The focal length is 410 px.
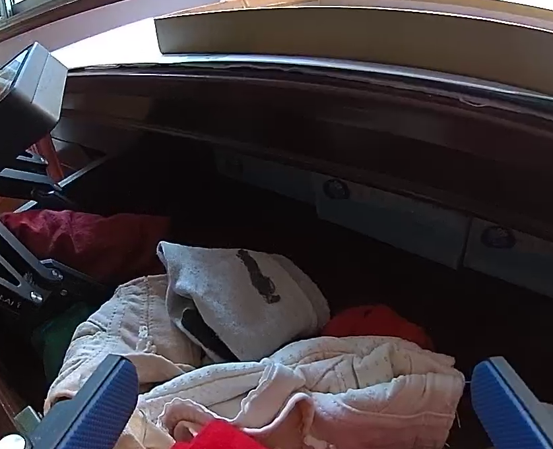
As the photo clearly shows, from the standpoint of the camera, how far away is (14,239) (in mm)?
182

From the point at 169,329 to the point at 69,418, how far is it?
0.116 m

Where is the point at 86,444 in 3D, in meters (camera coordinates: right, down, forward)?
(-0.044, 0.048, 0.073)

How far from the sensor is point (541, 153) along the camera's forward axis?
115mm

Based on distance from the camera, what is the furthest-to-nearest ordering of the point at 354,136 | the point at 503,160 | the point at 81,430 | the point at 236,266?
1. the point at 236,266
2. the point at 354,136
3. the point at 503,160
4. the point at 81,430

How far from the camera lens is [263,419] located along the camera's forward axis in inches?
5.75

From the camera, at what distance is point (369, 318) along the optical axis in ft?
0.649

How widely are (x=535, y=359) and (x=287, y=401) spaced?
155 millimetres

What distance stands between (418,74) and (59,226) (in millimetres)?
214

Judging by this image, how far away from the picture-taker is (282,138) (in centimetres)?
18.6

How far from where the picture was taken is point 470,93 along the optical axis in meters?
0.129

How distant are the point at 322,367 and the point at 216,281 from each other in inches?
2.64

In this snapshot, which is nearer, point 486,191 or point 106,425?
point 106,425

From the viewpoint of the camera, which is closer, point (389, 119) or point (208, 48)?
point (389, 119)

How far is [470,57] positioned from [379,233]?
0.160m

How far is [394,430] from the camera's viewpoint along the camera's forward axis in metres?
0.142

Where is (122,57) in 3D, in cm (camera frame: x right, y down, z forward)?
(-12.2, -13.1, 28.0)

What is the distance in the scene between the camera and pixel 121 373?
0.096 metres

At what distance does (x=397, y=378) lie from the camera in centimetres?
15.0

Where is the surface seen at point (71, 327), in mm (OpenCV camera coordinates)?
(-113, 54, 195)

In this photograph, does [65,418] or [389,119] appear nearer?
[65,418]

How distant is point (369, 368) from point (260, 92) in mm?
132

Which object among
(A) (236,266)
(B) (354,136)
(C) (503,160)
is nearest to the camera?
(C) (503,160)
